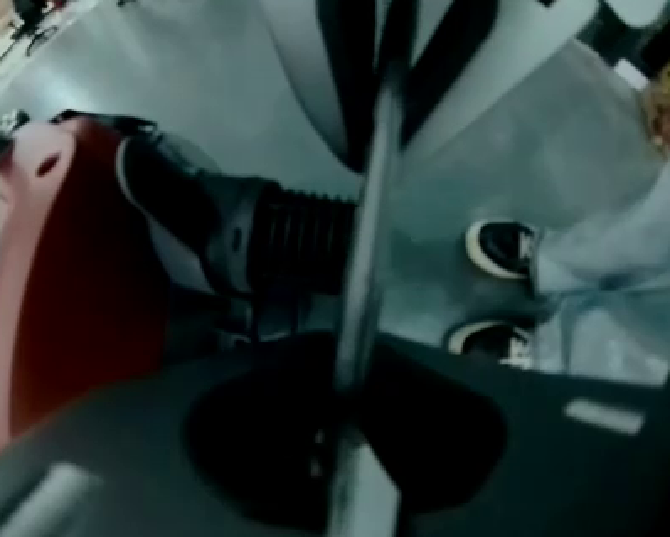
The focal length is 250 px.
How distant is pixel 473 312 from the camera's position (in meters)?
0.459

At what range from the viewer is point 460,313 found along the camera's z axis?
1.507 feet

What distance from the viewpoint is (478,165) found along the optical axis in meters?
0.504

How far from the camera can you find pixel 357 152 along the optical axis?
8.0cm

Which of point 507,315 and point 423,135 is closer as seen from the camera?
point 423,135

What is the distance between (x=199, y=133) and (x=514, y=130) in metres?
0.847

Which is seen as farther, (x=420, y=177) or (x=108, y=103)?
(x=108, y=103)

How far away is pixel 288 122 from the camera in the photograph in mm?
554

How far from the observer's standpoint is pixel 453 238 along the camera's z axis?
483 millimetres

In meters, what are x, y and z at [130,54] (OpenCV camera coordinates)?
(-0.920, -0.875, 0.667)

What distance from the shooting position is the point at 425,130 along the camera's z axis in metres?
0.065

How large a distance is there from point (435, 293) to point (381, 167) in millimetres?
446

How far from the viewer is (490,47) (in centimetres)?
3.9

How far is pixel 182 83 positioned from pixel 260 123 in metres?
0.386

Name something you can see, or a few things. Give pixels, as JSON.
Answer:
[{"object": "red plastic vacuum cleaner", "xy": [47, 265]}]

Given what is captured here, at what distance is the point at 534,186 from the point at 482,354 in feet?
1.362

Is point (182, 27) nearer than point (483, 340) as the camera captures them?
No

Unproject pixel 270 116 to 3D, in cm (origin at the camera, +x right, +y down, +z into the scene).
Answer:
(-17.0, -38.3, 56.1)
